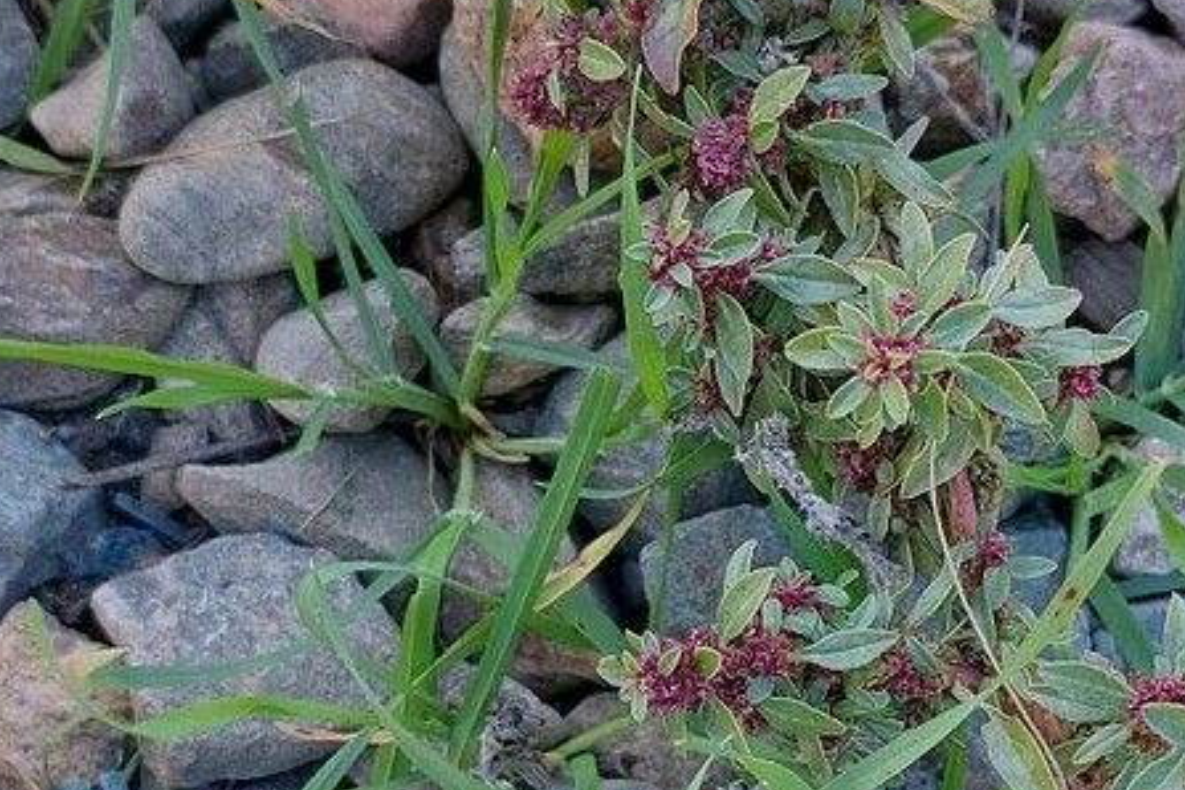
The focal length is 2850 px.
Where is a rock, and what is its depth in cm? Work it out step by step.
Pixel: (277, 184)
Opposite edges: (123, 234), (446, 115)
Size in pixels = sqrt((446 - 123)**2 + (234 - 115)**2) = 344 px
Actual size ~ 6.6 cm
Depth = focal length * actual size / size in pixels = 2850 * 6.6 / 344 = 54.7 cm
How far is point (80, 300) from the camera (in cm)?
54.5
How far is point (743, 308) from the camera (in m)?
0.457
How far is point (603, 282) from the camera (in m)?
0.537
